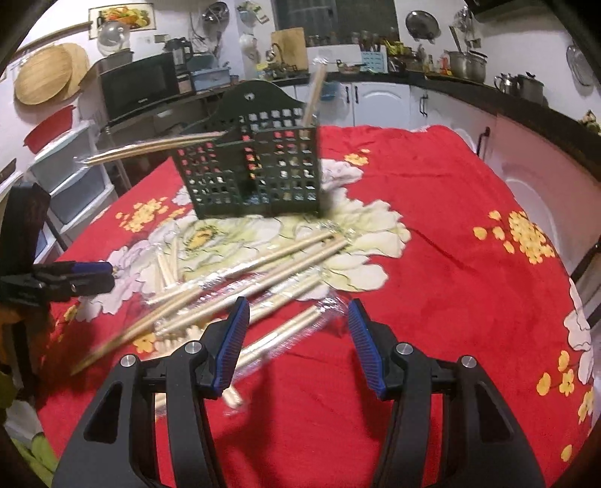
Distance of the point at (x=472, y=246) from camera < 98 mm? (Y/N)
N
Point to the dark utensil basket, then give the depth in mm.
(x=255, y=173), 248 mm
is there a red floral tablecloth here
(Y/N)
Y
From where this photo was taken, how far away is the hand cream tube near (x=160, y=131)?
I can't tell, because I don't see any hand cream tube.
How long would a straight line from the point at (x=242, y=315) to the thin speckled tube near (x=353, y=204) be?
The camera can't see the thin speckled tube from here.
